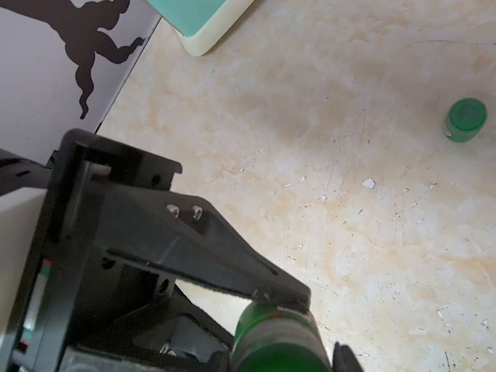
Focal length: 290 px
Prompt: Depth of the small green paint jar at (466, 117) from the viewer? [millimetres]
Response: 285 millimeters

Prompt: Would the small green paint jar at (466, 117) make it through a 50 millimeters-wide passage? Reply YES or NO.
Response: YES

